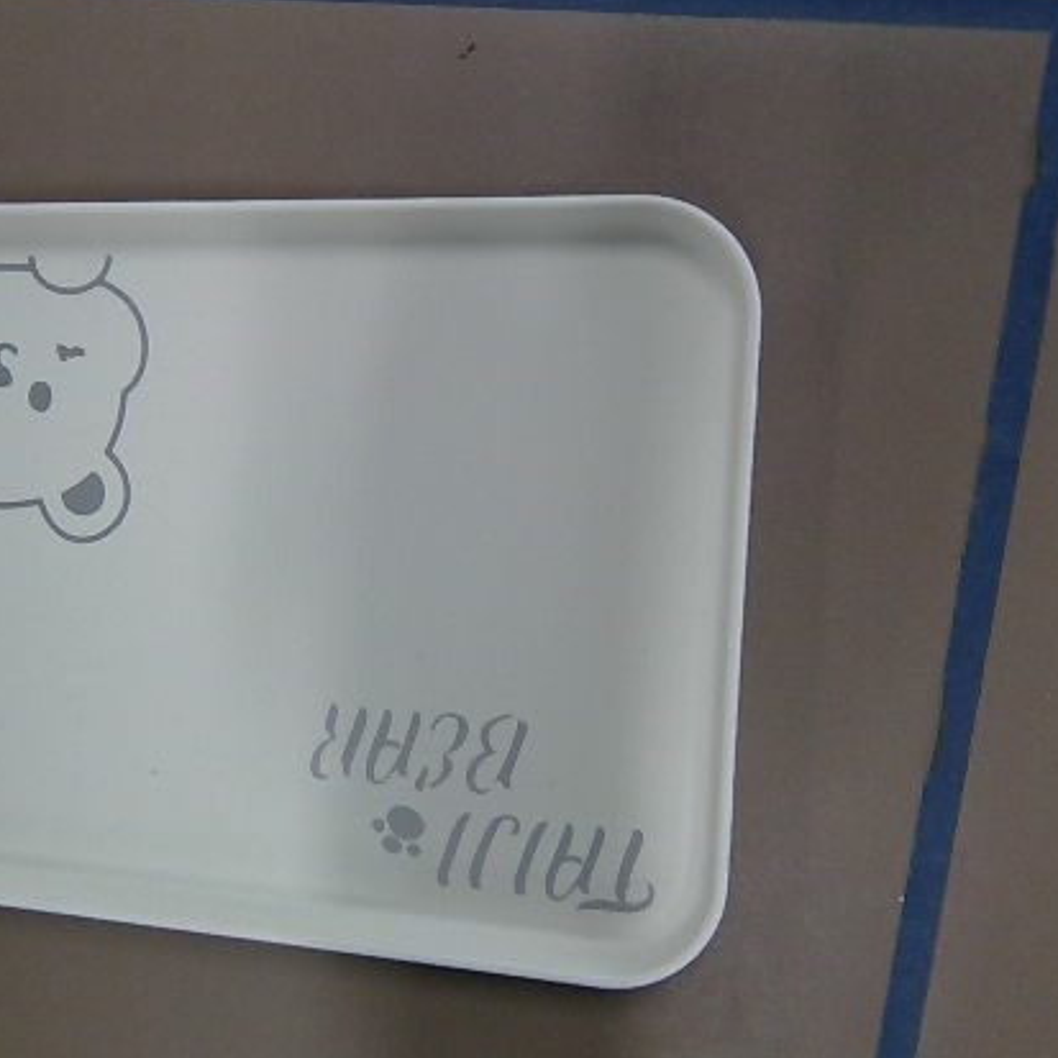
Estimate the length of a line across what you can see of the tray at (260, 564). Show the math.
Real size ≈ 22.4 cm
Edge pixels: (259, 939), (269, 204)
Apparent size = √((269 − 259)² + (939 − 204)²) = 735 px
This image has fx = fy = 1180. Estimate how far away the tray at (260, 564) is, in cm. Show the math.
Distance from the camera = focal length × real size / apparent size = 1180 × 22.4 / 735 = 36.0 cm
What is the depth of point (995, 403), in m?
0.32
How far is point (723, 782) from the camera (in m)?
0.33
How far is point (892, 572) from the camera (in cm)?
32.5
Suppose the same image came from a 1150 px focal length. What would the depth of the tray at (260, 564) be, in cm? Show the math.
Distance from the camera = focal length × real size / apparent size = 1150 × 22.4 / 735 = 35.0 cm
